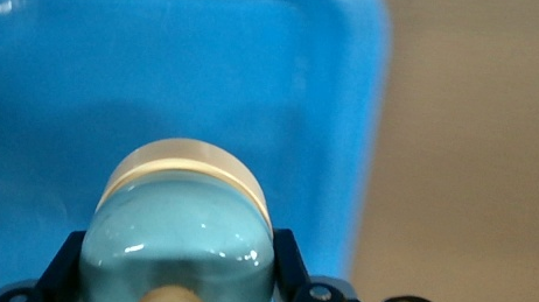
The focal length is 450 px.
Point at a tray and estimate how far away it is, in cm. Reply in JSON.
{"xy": [348, 13], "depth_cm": 15.9}
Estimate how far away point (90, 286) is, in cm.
12.8
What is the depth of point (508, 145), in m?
0.209
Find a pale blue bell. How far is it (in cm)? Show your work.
Location: (174, 229)
Opposite edges: (82, 250), (273, 250)
Span in pixels = 273 - 82 = 191 px
True span ≈ 5.5 cm
Distance from the camera = focal length * true span / span in pixels = 450 * 5.5 / 191 = 13.0 cm
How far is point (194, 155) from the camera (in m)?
0.144
